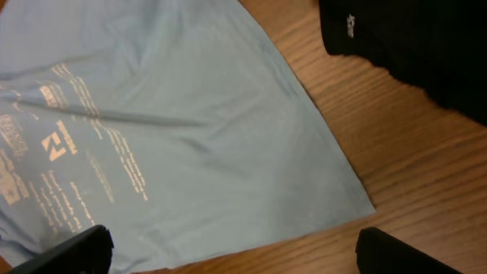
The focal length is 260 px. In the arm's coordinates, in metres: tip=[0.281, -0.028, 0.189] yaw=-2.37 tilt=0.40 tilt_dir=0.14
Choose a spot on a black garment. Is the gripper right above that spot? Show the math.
Black garment: at (422, 37)
Going straight down, the gripper lands at: (295, 143)
Error right in the picture ≈ 0.096 m
Error up in the picture ≈ 0.097 m
Picture right, in the arm's axes = (cos(yaw), sin(yaw)) = (cos(-2.37), sin(-2.37)) = (-0.717, -0.697)
Picture up, in the arm's axes = (-sin(yaw), cos(yaw)) = (0.697, -0.717)
Move = error right × picture right + error up × picture up = 0.096 × (-0.717, -0.697) + 0.097 × (0.697, -0.717) = (-0.001, -0.136) m
Goal = tip + move = (0.281, -0.028) + (-0.001, -0.136) = (0.280, -0.164) m
Length of the move = √((-0.001)² + (-0.136)²) = 0.136 m
Lined up (within 0.02 m)? 0.136 ≥ 0.02, so no
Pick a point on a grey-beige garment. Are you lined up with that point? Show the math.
Grey-beige garment: at (156, 137)
Going straight down, the gripper lands at: (295, 143)
Error right in the picture ≈ -0.178 m
Error up in the picture ≈ -0.005 m, ignoring height (the point only appears above the landing spot because of the viewpoint)
Picture right, in the arm's axes = (cos(yaw), sin(yaw)) = (cos(-2.37), sin(-2.37)) = (-0.717, -0.697)
Picture up, in the arm's axes = (-sin(yaw), cos(yaw)) = (0.697, -0.717)
Move = error right × picture right + error up × picture up = -0.178 × (-0.717, -0.697) + (-0.005) × (0.697, -0.717) = (0.124, 0.128) m
Goal = tip + move = (0.281, -0.028) + (0.124, 0.128) = (0.405, 0.100) m
Length of the move = √(0.124² + 0.128²) = 0.178 m
Lined up (within 0.02 m)? 0.178 ≥ 0.02, so no
